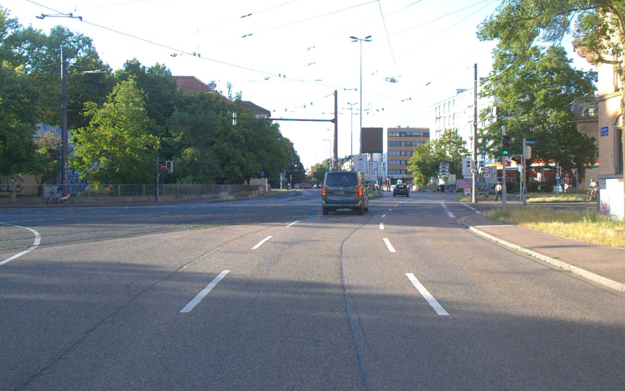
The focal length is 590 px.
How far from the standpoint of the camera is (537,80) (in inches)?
2382

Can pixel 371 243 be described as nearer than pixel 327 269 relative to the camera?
No

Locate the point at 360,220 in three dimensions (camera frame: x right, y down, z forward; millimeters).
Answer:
(1787, 856, 21586)

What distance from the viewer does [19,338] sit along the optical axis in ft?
18.5

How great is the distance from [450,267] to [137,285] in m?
5.15

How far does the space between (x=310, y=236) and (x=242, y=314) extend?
906cm

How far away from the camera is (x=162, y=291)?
7.96 meters

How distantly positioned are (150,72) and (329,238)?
2596 inches

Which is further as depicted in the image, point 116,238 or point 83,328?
point 116,238

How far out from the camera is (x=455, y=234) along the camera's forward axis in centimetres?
1646

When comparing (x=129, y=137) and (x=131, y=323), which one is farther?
(x=129, y=137)

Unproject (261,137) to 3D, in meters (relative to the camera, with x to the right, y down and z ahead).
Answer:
(-6.23, -6.73, 72.01)

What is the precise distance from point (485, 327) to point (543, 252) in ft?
21.7

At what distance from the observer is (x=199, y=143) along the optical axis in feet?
199

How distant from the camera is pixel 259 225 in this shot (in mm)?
18437

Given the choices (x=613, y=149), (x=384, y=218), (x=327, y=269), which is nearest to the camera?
(x=327, y=269)

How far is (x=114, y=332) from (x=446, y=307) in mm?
3739

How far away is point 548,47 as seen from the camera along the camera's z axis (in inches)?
685

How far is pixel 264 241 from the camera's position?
1394 centimetres

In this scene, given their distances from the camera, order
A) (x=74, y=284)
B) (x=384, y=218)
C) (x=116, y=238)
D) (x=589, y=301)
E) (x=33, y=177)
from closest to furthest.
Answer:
(x=589, y=301) < (x=74, y=284) < (x=116, y=238) < (x=384, y=218) < (x=33, y=177)

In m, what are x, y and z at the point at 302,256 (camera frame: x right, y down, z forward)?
(-0.19, 1.13, 11.50)

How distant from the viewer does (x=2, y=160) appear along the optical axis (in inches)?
1538

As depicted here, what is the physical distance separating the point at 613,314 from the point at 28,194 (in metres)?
50.1
